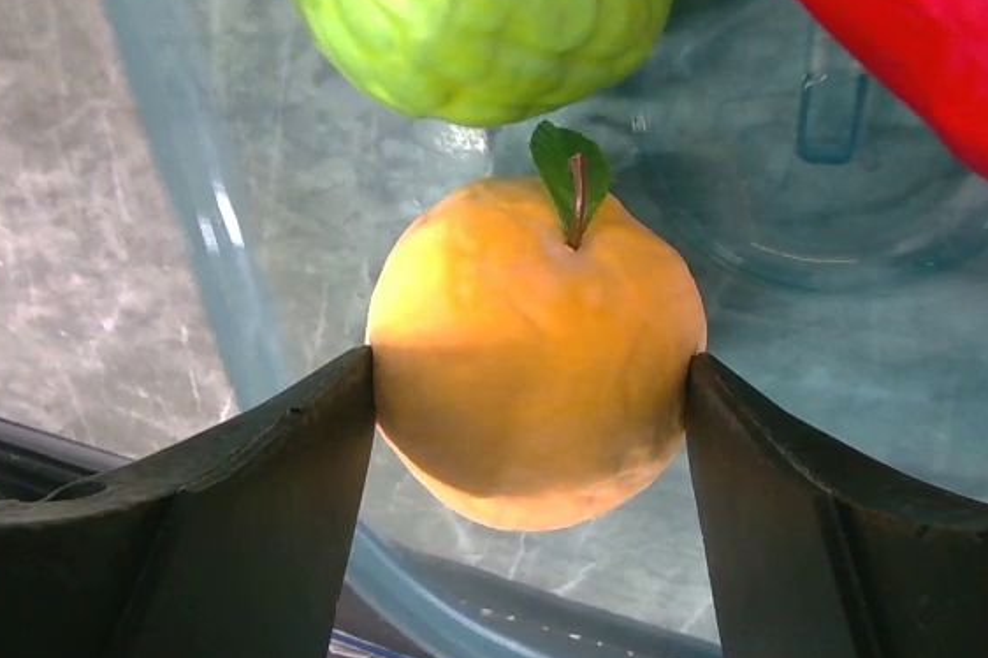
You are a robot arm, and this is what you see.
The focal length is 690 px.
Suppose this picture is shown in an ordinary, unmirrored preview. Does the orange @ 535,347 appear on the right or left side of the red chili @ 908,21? left
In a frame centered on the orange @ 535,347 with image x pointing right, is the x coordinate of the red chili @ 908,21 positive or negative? positive
